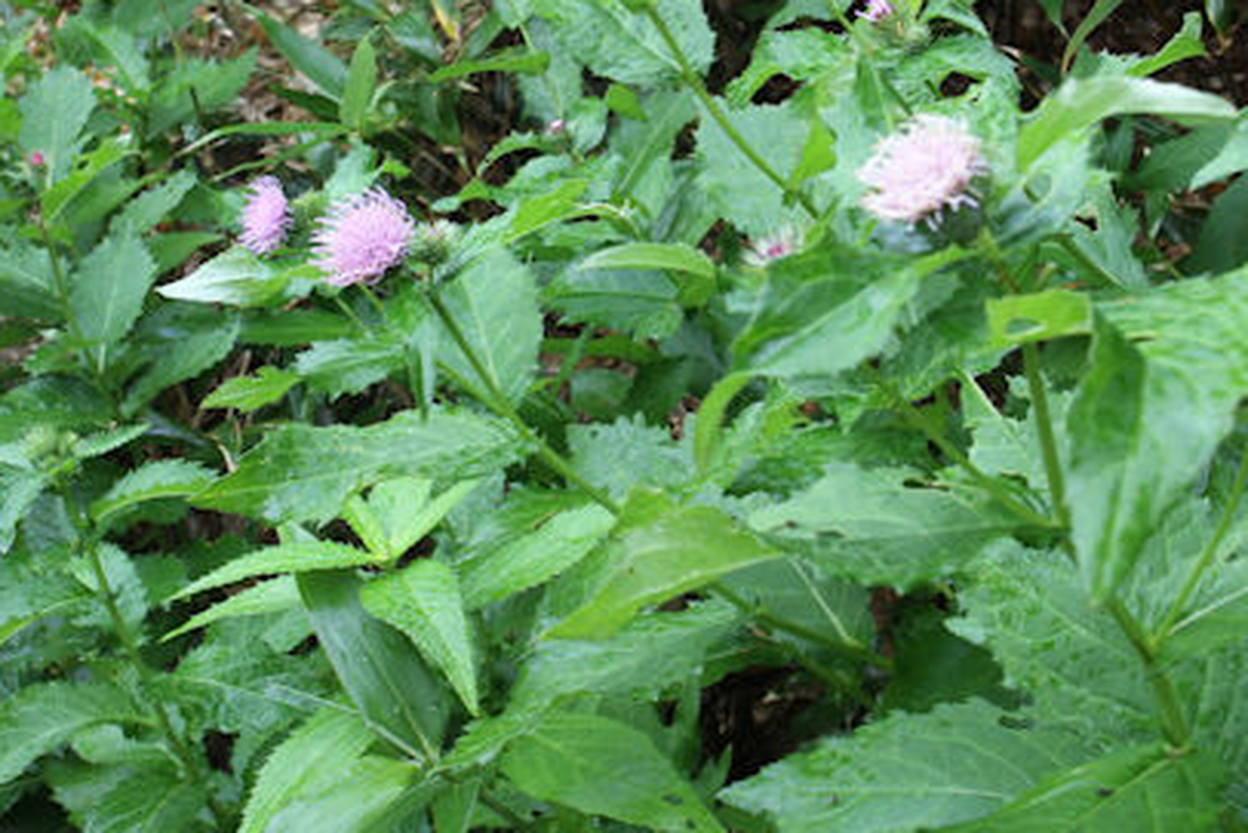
[request] How much larger is the depth of point 637,302 than that of the green stem seen at 702,87?
[reply] ~18.5 cm
[request] depth of the broad green leaf seen at 1160,407
[reply] ~40.1 cm
[request] Okay, point 1111,422 versus point 388,444: which one's closer to the camera?
[reply] Point 1111,422
[request] Measure the straight-line distance from the broad green leaf seen at 1160,407 to the green stem seen at 702,87.
[reply] ~30.5 cm
[request] Depth of point 653,318 from the viewer?
[reply] ~85.1 cm
